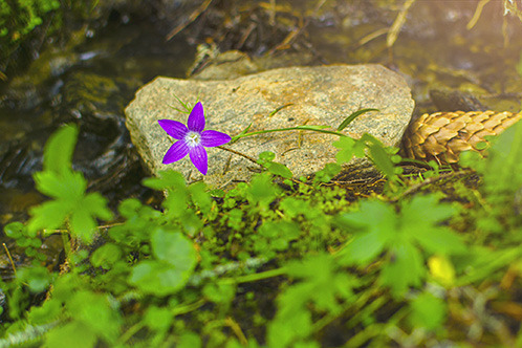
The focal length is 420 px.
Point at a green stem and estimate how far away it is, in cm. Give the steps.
Pixel: (286, 129)
Edge pixels: (232, 137), (347, 135)
Apparent size = √((347 − 232)² + (137 − 135)²) = 115 px
Physical size ≈ 6.6 cm
Depth = focal length × physical size / apparent size = 420 × 6.6 / 115 = 24.1 cm
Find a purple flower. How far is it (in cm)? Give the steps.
Pixel: (192, 139)
Edge pixels: (159, 120), (208, 155)
Apparent size = √((208 − 159)² + (155 − 120)²) = 60 px
Physical size ≈ 3.3 cm
Depth = focal length × physical size / apparent size = 420 × 3.3 / 60 = 23.1 cm
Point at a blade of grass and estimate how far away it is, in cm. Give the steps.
Pixel: (353, 117)
Edge pixels: (338, 128), (377, 109)
Apparent size = √((377 − 338)² + (128 − 109)²) = 43 px
Physical size ≈ 2.5 cm
Depth = focal length × physical size / apparent size = 420 × 2.5 / 43 = 24.4 cm
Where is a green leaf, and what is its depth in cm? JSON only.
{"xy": [521, 155], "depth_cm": 17.7}
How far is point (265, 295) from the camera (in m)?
0.178
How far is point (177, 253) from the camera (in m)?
0.168
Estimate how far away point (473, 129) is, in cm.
28.4
